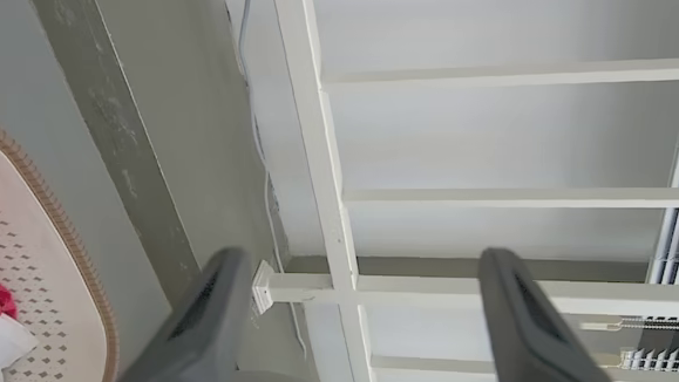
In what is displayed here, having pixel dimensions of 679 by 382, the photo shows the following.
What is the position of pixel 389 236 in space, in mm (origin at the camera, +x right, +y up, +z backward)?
(107, -95, -1209)

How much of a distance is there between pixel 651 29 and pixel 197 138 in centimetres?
70.3

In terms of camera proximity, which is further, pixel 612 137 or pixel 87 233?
pixel 612 137

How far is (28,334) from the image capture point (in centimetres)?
50.6

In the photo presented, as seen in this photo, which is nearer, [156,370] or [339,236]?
[156,370]

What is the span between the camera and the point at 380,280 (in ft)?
3.21

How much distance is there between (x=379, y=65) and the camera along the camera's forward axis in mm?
993

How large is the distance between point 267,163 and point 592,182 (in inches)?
23.89

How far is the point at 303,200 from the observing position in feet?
3.75

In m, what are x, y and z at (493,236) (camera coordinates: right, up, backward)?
(0.312, -0.091, -1.155)

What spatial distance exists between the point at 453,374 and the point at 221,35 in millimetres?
737

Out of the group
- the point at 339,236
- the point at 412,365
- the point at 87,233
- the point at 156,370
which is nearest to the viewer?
the point at 156,370

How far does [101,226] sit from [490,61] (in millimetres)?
653

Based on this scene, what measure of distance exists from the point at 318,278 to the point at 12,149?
0.66 m

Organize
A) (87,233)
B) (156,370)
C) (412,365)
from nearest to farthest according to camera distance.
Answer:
(156,370) → (87,233) → (412,365)

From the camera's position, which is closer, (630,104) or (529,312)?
(529,312)

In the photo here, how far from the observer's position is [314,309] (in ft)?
4.26

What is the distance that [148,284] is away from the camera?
0.80m

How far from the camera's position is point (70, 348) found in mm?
506

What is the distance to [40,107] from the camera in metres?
0.61

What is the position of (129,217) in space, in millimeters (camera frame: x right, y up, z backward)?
(-280, -35, -758)

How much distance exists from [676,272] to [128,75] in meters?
0.87

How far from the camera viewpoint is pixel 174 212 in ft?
2.45
